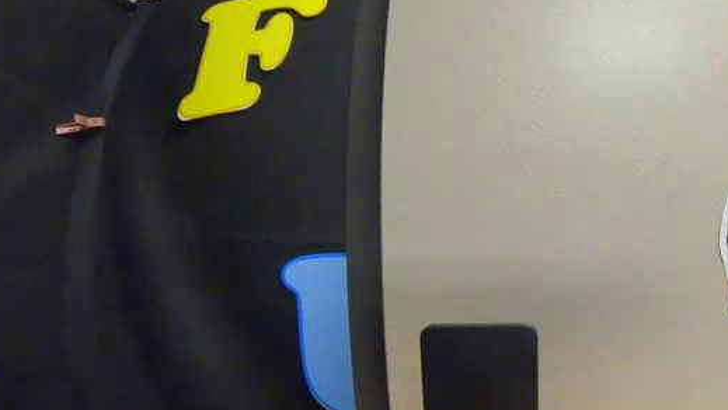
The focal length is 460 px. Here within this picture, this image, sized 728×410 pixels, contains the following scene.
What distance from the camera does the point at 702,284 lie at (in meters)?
0.099

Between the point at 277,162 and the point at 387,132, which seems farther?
the point at 277,162

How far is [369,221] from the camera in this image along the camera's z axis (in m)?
0.130

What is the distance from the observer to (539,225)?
0.376ft

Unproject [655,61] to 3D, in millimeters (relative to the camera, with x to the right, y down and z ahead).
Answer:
(85, -55, 112)

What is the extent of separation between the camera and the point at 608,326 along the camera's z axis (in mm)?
106

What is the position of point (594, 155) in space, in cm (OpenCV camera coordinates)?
(6.3, -1.7, 11.3)

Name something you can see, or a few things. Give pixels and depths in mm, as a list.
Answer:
- cabinet door (672, 212): 104 mm

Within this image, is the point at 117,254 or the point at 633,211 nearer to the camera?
the point at 633,211

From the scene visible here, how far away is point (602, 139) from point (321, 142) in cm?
57.6

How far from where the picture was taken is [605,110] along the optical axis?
114 millimetres

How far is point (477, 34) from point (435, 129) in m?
0.039

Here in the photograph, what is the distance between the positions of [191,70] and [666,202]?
787 millimetres

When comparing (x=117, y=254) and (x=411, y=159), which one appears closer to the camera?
(x=411, y=159)

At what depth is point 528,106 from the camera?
121mm

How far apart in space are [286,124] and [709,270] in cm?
63.7

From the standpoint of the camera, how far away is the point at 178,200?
68.5 cm

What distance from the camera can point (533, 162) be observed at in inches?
4.64
